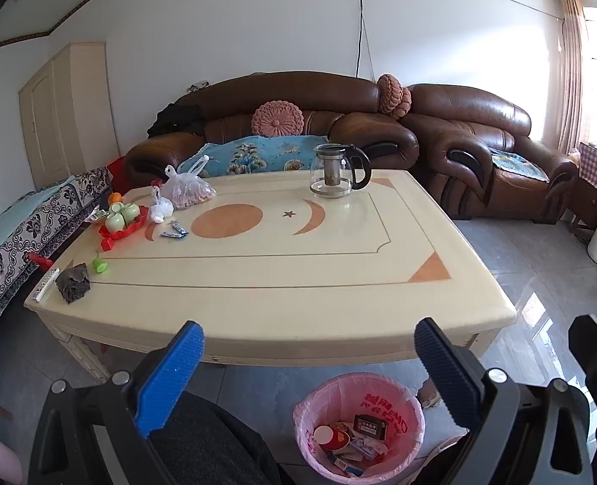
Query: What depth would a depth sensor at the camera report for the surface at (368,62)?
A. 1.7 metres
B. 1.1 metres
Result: A.
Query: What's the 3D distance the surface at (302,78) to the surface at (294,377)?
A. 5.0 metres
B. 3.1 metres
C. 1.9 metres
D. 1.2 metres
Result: C.
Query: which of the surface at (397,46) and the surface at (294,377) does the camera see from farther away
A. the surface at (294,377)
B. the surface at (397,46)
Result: B.
